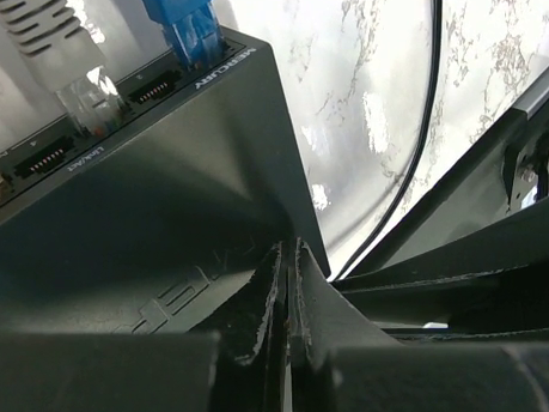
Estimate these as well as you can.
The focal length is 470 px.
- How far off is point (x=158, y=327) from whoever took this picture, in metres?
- It's 0.131 m away.
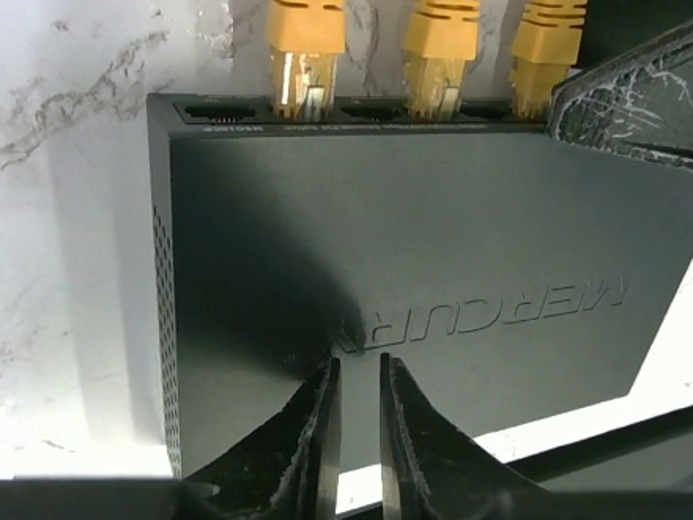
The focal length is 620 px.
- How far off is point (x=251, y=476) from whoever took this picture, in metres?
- It's 0.081 m away.
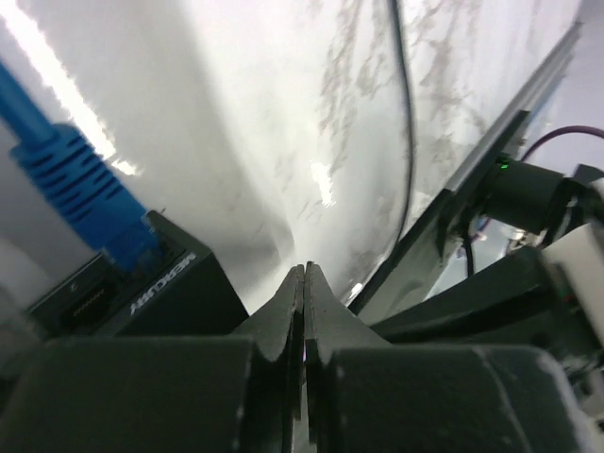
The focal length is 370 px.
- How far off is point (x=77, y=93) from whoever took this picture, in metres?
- It's 0.076 m away.
